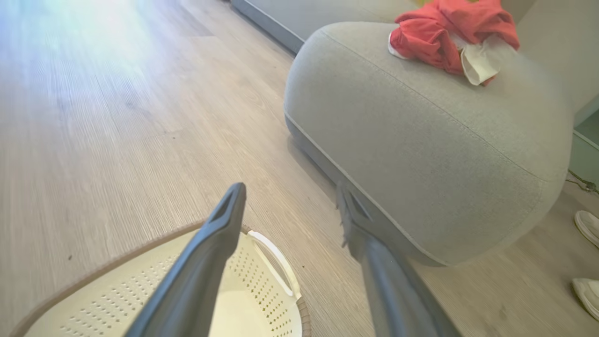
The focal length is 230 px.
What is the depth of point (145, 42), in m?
0.942
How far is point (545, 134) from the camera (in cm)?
33.8
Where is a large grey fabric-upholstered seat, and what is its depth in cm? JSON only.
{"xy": [421, 141], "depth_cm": 38.6}
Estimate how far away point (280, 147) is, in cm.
71.2
